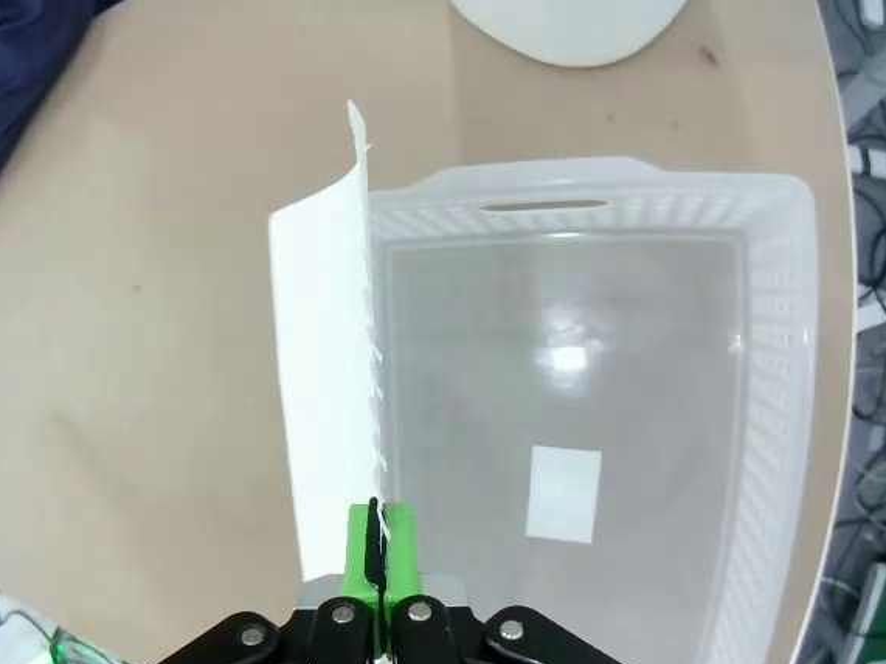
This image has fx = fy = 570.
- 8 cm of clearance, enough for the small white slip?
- yes
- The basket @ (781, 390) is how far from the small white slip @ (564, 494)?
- I get 12.5 cm.
